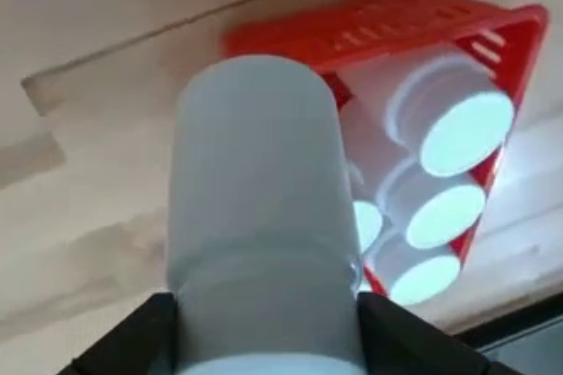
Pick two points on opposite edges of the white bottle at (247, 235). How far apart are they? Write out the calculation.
Physical span ≈ 3.7 cm
Opposite edges: (168, 238), (355, 231)
Span in pixels = √((355 − 168)² + (238 − 231)²) = 187 px
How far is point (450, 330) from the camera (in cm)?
47.5
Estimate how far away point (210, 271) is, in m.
0.099
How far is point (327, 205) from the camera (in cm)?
10.7
